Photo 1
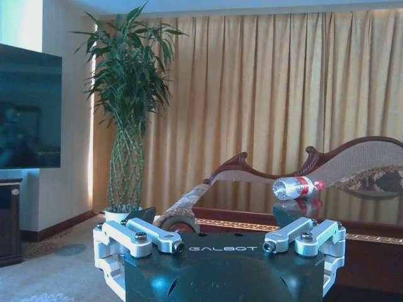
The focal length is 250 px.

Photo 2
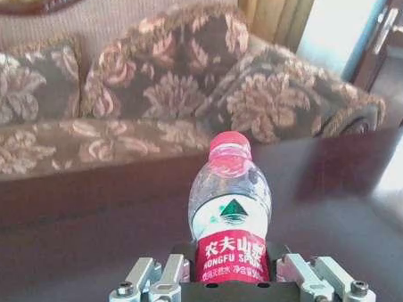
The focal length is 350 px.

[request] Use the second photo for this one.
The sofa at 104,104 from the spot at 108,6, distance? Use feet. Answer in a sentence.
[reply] The Euclidean distance from the sofa at 104,104 to the spot at 108,6 measures 1.4 ft.
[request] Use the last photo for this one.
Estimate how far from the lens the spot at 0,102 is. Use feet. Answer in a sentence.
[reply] The camera depth at the spot at 0,102 is 3.8 ft.
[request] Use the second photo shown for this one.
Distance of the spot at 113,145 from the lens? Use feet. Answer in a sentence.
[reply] Relative to the camera, the spot at 113,145 sits at a depth of 4.0 ft.
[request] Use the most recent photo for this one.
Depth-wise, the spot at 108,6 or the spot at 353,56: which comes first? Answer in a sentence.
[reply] The nearer to the camera, of the spot at 108,6 and the spot at 353,56, is the spot at 108,6.
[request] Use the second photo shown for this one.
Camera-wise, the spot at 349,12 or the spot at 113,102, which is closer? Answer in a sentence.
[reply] Of the spot at 349,12 and the spot at 113,102, the one in front from the camera's view is the spot at 113,102.
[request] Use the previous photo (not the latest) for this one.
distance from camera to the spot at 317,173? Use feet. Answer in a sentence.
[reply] The depth of the spot at 317,173 is 6.7 ft.
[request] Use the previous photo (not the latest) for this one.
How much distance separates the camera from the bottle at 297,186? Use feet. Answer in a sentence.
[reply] The bottle at 297,186 sits 2.3 ft from the camera.
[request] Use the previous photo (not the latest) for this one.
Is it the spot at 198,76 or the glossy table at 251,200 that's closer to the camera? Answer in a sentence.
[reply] Of the spot at 198,76 and the glossy table at 251,200, the shallower in depth is the glossy table at 251,200.
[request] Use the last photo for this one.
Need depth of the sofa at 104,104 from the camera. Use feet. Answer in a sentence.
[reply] The camera depth at the sofa at 104,104 is 4.4 ft.
